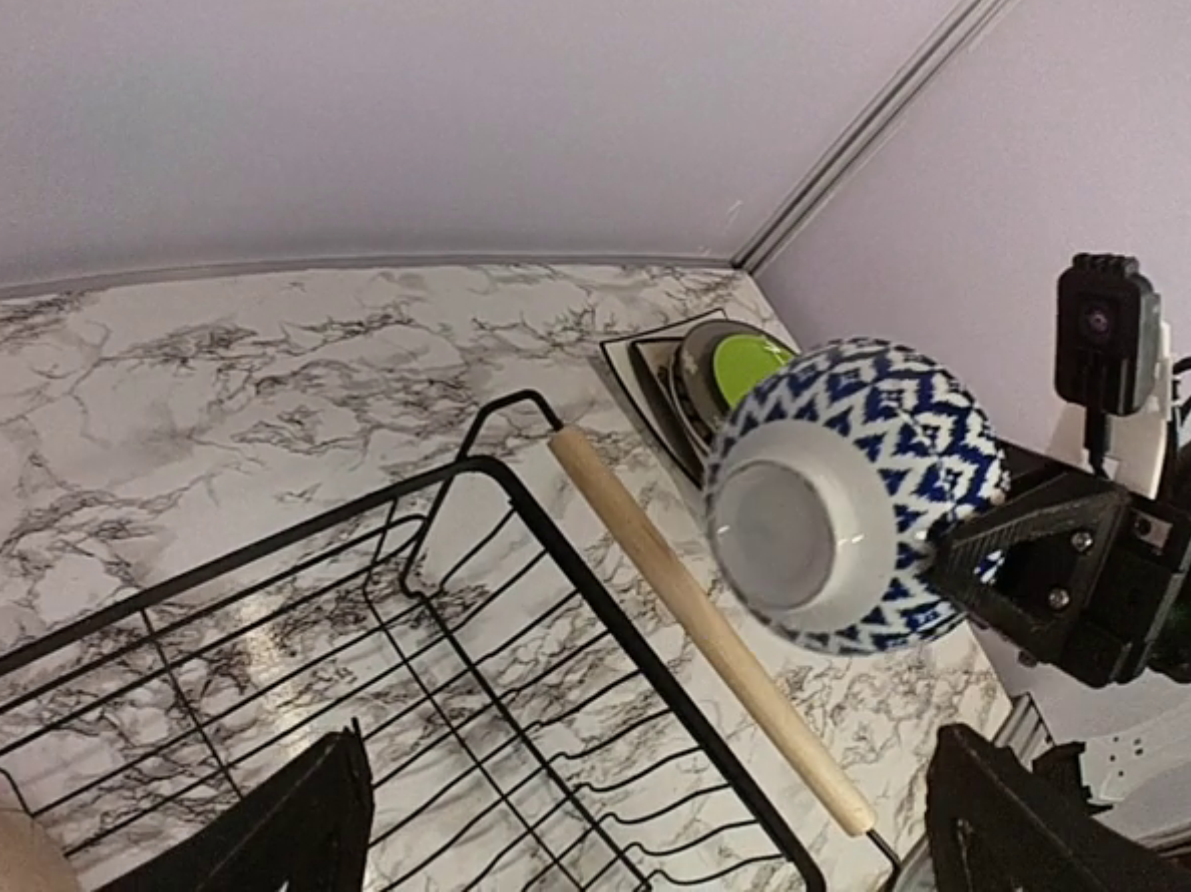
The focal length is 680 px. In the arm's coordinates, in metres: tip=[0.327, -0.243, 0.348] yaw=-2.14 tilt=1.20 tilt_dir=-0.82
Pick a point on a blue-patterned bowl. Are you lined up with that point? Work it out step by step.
Blue-patterned bowl: at (861, 450)
Where the gripper would land if lowered vertically: (339, 840)
Error right in the image ~ 0.076 m
Error up in the image ~ 0.096 m
Image right, in the arm's axes = (cos(yaw), sin(yaw)) = (cos(-2.14), sin(-2.14)) = (-0.539, -0.842)
Image up, in the arm's axes = (-sin(yaw), cos(yaw)) = (0.842, -0.539)
Move = error right * image right + error up * image up = 0.076 * (-0.539, -0.842) + 0.096 * (0.842, -0.539) = (0.040, -0.116) m
New position = tip + move = (0.327, -0.243) + (0.040, -0.116) = (0.367, -0.359) m
Length of the move = sqrt(0.040**2 + (-0.116)**2) = 0.123 m
Lined up (within 0.02 m)? 0.123 >= 0.02, so no
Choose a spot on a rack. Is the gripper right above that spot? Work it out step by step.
Rack: at (430, 612)
Where the gripper would land if lowered vertically: (339, 840)
Error right in the image ~ 0.036 m
Error up in the image ~ 0.163 m
Image right, in the arm's axes = (cos(yaw), sin(yaw)) = (cos(-2.14), sin(-2.14)) = (-0.539, -0.842)
Image up, in the arm's axes = (-sin(yaw), cos(yaw)) = (0.842, -0.539)
Move = error right * image right + error up * image up = 0.036 * (-0.539, -0.842) + 0.163 * (0.842, -0.539) = (0.118, -0.118) m
New position = tip + move = (0.327, -0.243) + (0.118, -0.118) = (0.445, -0.361) m
Length of the move = sqrt(0.118**2 + (-0.118)**2) = 0.167 m
Lined up (within 0.02 m)? 0.167 >= 0.02, so no
